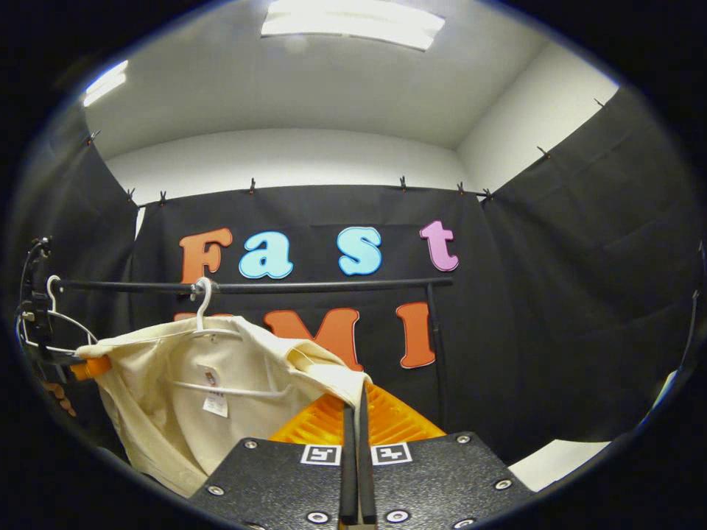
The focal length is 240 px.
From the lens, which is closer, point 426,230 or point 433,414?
point 433,414

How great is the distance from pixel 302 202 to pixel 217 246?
502mm

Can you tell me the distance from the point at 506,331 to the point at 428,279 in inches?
34.93

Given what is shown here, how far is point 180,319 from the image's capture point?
0.842 meters

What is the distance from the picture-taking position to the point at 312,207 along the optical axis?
115.4 cm

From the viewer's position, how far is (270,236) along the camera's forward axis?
1060 mm

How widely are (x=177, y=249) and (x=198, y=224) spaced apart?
0.620ft

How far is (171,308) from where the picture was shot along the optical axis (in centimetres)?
85.7

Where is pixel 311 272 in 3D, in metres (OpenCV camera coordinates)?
(-0.184, 0.038, 1.010)

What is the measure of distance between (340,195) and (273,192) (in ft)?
1.204

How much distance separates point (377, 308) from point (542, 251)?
35.91 inches

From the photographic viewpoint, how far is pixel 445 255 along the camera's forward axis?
1.103 meters

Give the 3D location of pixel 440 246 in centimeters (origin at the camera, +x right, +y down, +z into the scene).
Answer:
(43.5, -10.9, 112.1)

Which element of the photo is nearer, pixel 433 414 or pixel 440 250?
pixel 433 414

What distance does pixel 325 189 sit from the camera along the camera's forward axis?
48.11 inches

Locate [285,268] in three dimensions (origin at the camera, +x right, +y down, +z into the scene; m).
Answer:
(-0.302, 0.016, 1.011)

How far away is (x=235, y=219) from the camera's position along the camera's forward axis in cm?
106.4

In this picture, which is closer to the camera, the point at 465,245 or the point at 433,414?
the point at 433,414

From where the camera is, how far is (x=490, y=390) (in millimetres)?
847

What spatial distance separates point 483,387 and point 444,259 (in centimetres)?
75.8

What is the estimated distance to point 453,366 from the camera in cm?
89.8
